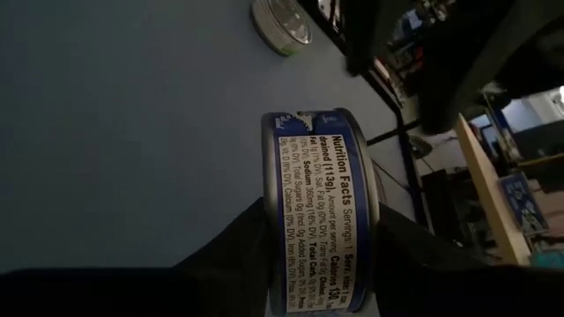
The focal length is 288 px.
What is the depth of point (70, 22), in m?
0.184
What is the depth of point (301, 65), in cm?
41.5
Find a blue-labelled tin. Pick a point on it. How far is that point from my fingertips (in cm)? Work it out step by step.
Where the fingertips would meet: at (311, 209), depth ~ 10.9 cm
Blue-labelled tin: at (328, 220), depth ~ 8.4 cm
Forward = object depth - fingertip depth = 8.4 - 10.9 = -2.5 cm
Right of the fingertips ~ 0.3 cm
Down from the fingertips ~ -0.1 cm
Straight-line distance = sqrt(forward**2 + right**2 + down**2) = sqrt((-2.5)**2 + 0.3**2 + (-0.1)**2) = 2.5 cm
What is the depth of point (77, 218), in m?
0.149
